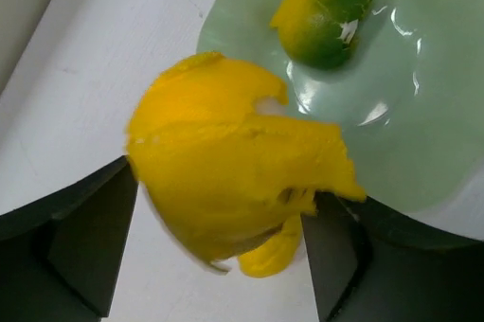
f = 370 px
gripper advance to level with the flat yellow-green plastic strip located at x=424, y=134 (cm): no flat yellow-green plastic strip in view
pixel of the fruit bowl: x=463, y=93
